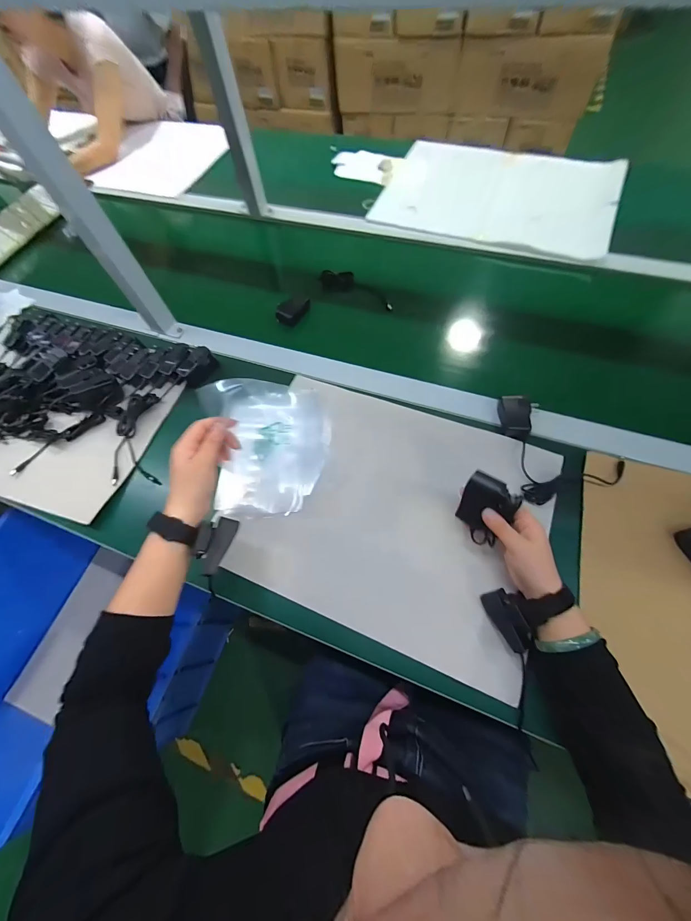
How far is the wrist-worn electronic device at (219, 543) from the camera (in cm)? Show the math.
Opposite edges: (232, 519), (204, 574)
True size ~ 7.6 cm
Size in the image = sqrt((232 - 204)**2 + (574 - 519)**2) = 62 px
Focal length ~ 330 px
Distance = focal length * true size / size in the image = 330 * 7.6 / 62 = 40.5 cm
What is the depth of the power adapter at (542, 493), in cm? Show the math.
Opposite edges: (497, 401), (620, 481)
True size ~ 23.0 cm
Size in the image = sqrt((620 - 497)**2 + (481 - 401)**2) = 147 px
Distance = focal length * true size / size in the image = 330 * 23.0 / 147 = 51.6 cm
